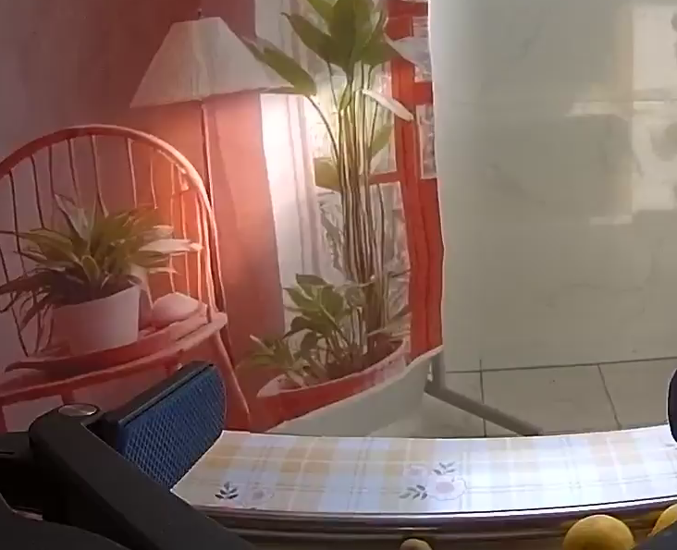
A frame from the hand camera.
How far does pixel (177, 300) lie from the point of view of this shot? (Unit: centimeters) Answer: Approximately 108.3 centimeters.
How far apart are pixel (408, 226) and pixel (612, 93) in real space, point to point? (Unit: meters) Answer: Approximately 0.575 meters.
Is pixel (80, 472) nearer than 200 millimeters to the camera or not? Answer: Yes.
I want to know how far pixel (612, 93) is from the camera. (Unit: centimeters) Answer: Approximately 142.9 centimeters.
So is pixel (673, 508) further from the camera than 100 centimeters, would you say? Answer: No.
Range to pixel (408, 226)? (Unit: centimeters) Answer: Approximately 134.2 centimeters.
